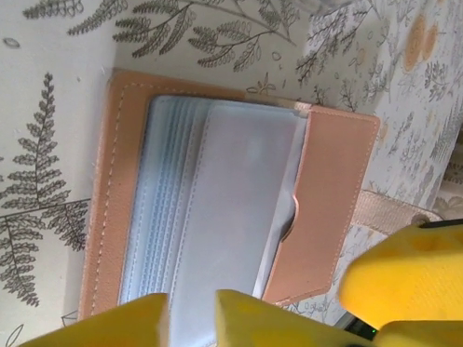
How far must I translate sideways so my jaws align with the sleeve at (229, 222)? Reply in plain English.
The horizontal offset in the image from the tool tip to the sleeve at (229, 222) is 13 mm right.
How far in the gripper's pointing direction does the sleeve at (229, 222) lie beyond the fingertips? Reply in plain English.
Depth-wise, along the approach, the sleeve at (229, 222) lies in front of the fingers by 37 mm.
